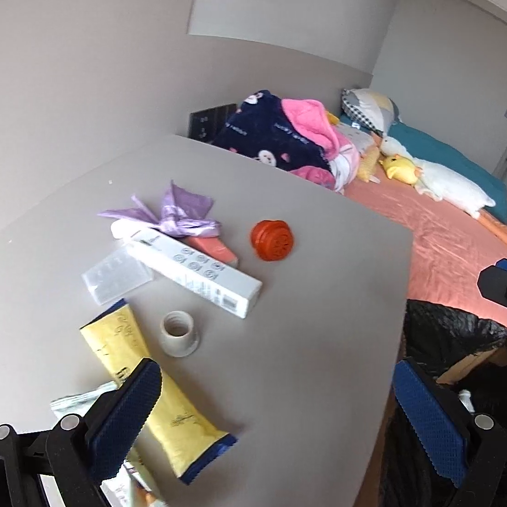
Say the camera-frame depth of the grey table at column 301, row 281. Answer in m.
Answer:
0.294 metres, roughly.
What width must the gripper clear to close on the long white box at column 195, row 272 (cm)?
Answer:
Roughly 3.6 centimetres.
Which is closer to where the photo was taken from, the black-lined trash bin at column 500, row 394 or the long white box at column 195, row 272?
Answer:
The long white box, I think.
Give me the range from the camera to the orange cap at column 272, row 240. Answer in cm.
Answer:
It's 27.5 centimetres away.
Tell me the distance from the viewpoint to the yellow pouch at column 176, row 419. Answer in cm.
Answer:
Approximately 15.7 centimetres.
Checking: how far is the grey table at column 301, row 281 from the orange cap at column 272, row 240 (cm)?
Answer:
Estimated: 5.3 centimetres.
